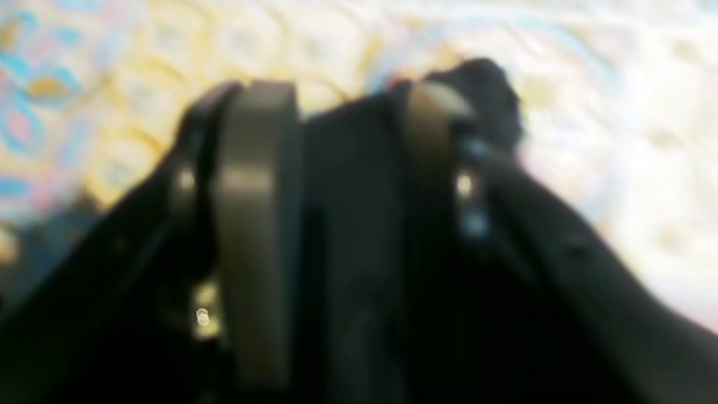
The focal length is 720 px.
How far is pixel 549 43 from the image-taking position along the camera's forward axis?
232mm

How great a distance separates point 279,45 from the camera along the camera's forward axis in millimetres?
243

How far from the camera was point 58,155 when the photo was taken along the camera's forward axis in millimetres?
240

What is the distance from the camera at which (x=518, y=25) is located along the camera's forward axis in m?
0.23

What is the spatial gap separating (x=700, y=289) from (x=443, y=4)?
0.12 m

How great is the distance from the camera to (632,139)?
21.9cm

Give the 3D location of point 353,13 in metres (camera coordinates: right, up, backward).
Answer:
(-0.002, 0.064, -0.244)

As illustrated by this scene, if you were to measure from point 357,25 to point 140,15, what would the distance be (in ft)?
0.26

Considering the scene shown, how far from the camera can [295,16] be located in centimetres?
24.6

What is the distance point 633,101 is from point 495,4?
5.4 cm

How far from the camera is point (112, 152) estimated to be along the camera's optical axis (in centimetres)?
23.8

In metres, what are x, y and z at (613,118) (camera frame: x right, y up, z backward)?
(0.078, 0.026, -0.222)

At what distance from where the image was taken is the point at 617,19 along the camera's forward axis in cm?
23.2

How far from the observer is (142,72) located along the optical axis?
246mm

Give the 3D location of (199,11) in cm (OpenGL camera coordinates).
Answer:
(-5.7, 6.8, -25.2)
